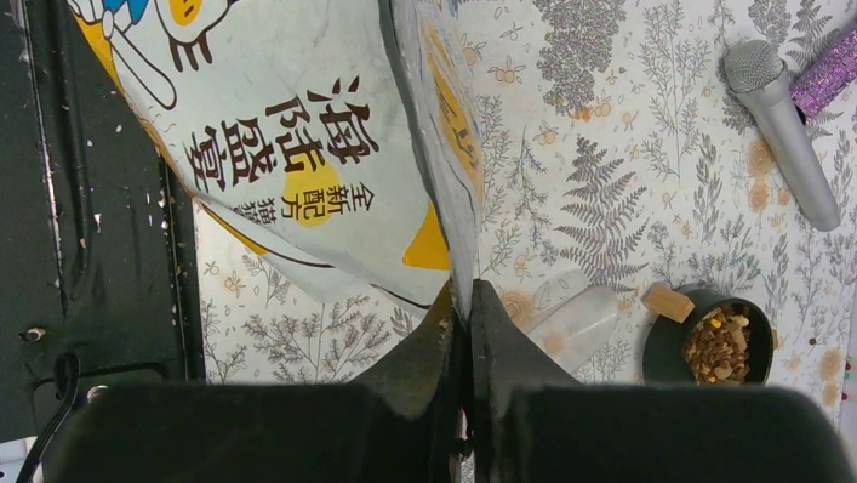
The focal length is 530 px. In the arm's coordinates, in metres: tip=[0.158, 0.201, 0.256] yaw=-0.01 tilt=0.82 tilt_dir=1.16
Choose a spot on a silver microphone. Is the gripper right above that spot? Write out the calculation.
Silver microphone: pixel (754, 66)
Where the gripper would land: (436, 268)
Offset right in the picture ≈ 0.360 m
Offset up in the picture ≈ 0.114 m
Picture right, in the arm's axes = (cos(yaw), sin(yaw)) = (cos(-0.01), sin(-0.01)) = (1.000, -0.010)
Picture up, in the arm's axes = (-sin(yaw), cos(yaw)) = (0.010, 1.000)
Move = offset right × picture right + offset up × picture up = 0.360 × (1.000, -0.010) + 0.114 × (0.010, 1.000) = (0.361, 0.110) m
New position = tip + move = (0.158, 0.201) + (0.361, 0.110) = (0.519, 0.311) m
Length of the move = √(0.361² + 0.110²) = 0.377 m
Lined up (within 0.02 m)? 0.377 ≥ 0.02, so no
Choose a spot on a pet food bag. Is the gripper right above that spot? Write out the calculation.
Pet food bag: pixel (304, 112)
Where the gripper would land: (436, 268)
Offset right in the picture ≈ -0.039 m
Offset up in the picture ≈ 0.052 m
Picture right, in the arm's axes = (cos(yaw), sin(yaw)) = (cos(-0.01), sin(-0.01)) = (1.000, -0.010)
Picture up, in the arm's axes = (-sin(yaw), cos(yaw)) = (0.010, 1.000)
Move = offset right × picture right + offset up × picture up = -0.039 × (1.000, -0.010) + 0.052 × (0.010, 1.000) = (-0.038, 0.052) m
New position = tip + move = (0.158, 0.201) + (-0.038, 0.052) = (0.120, 0.253) m
Length of the move = √((-0.038)² + 0.052²) = 0.064 m
Lined up (within 0.02 m)? 0.064 ≥ 0.02, so no
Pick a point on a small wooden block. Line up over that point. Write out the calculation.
Small wooden block: pixel (664, 302)
Where the gripper would land: (436, 268)
Offset right in the picture ≈ 0.282 m
Offset up in the picture ≈ -0.097 m
Picture right, in the arm's axes = (cos(yaw), sin(yaw)) = (cos(-0.01), sin(-0.01)) = (1.000, -0.010)
Picture up, in the arm's axes = (-sin(yaw), cos(yaw)) = (0.010, 1.000)
Move = offset right × picture right + offset up × picture up = 0.282 × (1.000, -0.010) + (-0.097) × (0.010, 1.000) = (0.281, -0.100) m
New position = tip + move = (0.158, 0.201) + (0.281, -0.100) = (0.439, 0.101) m
Length of the move = √(0.281² + (-0.100)²) = 0.298 m
Lined up before the move (within 0.02 m)? 0.298 ≥ 0.02, so no
